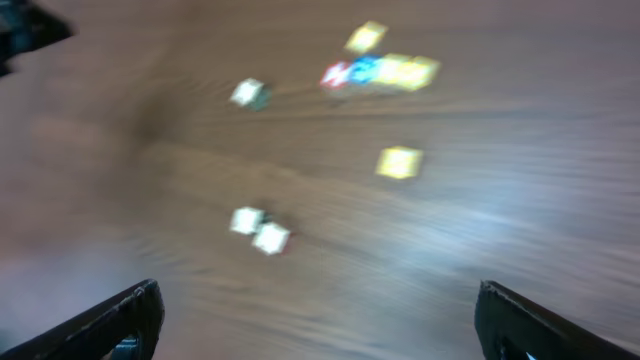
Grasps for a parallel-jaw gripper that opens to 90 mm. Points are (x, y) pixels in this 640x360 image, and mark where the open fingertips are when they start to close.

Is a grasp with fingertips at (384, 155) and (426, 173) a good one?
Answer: Yes

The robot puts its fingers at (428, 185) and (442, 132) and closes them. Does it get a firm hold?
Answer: No

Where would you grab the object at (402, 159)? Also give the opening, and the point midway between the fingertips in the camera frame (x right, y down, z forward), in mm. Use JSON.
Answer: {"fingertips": [[382, 165], [425, 170]], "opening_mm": 49, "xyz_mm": [97, -12, 367]}

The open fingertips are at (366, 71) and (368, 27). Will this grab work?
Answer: No

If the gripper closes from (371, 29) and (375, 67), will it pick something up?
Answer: No

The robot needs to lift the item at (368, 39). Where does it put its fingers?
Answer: [[345, 46], [400, 48]]

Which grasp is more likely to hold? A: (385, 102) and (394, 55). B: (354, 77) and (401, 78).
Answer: A

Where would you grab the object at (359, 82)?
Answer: [[372, 100], [381, 55]]

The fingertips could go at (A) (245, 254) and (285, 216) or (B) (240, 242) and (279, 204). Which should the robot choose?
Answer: B

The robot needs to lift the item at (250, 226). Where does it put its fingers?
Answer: [[250, 237], [263, 205]]

